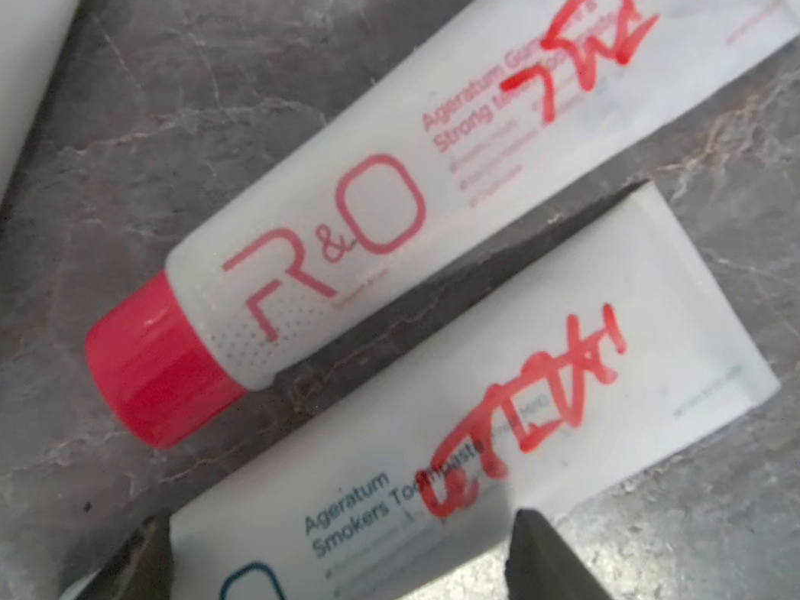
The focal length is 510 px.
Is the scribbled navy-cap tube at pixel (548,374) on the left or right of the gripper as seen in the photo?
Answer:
Right.
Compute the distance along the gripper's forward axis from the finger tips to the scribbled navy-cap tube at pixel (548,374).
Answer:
About 22 millimetres.
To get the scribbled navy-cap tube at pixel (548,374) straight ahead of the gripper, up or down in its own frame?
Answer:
Up.
